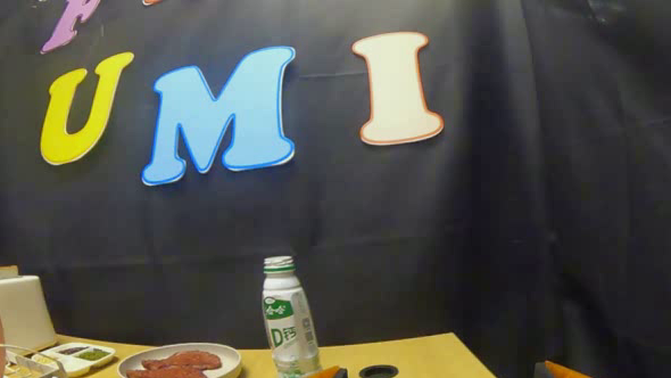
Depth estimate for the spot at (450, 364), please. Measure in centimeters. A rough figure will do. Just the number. 45
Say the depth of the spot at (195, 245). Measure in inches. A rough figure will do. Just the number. 27
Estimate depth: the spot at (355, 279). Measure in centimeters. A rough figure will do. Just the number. 67
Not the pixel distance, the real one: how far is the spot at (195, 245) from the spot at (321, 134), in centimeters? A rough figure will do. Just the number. 35
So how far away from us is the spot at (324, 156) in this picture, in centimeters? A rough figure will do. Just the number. 72
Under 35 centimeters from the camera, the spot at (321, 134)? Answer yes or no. No.
